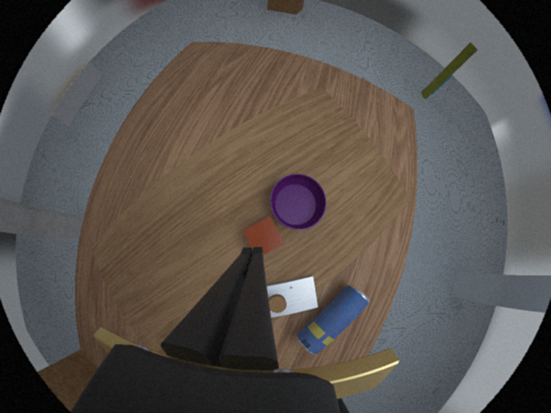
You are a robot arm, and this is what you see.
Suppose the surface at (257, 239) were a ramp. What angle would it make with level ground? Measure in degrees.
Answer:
0°.
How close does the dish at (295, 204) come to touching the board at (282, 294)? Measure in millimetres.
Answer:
80 millimetres.
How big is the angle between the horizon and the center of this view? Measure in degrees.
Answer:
80°.
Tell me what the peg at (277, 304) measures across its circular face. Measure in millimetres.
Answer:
29 millimetres.
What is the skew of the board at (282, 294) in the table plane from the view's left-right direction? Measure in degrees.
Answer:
11°.
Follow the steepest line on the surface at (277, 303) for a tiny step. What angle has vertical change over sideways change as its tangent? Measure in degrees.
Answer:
0°.
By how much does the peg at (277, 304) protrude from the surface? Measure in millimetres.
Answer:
13 millimetres.
